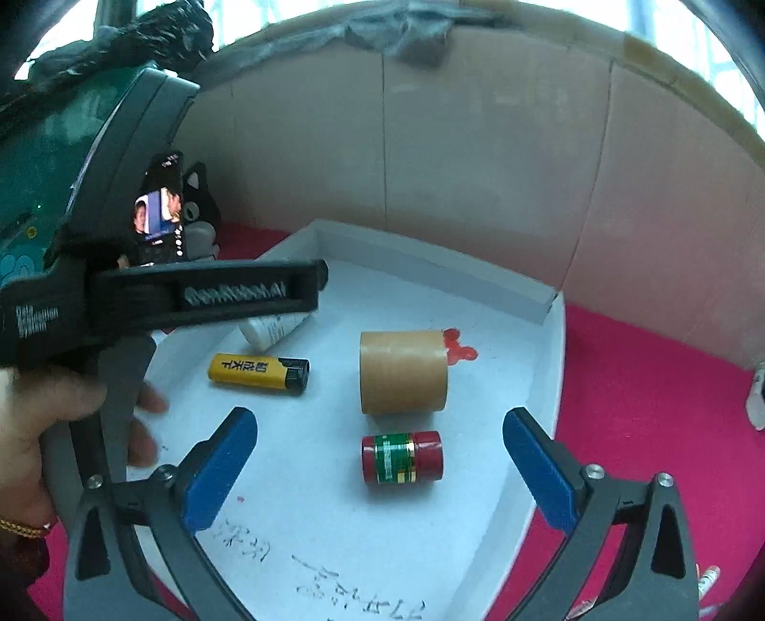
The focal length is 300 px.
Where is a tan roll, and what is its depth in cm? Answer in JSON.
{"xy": [402, 367], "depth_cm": 15.5}
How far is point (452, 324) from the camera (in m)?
0.242
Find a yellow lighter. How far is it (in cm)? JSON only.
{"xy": [280, 374], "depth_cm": 19.3}
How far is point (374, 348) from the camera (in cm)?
16.3
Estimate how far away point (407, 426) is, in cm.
18.0
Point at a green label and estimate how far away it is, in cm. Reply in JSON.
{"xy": [394, 449], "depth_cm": 13.7}
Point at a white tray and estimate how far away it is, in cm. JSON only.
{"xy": [304, 542], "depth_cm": 12.7}
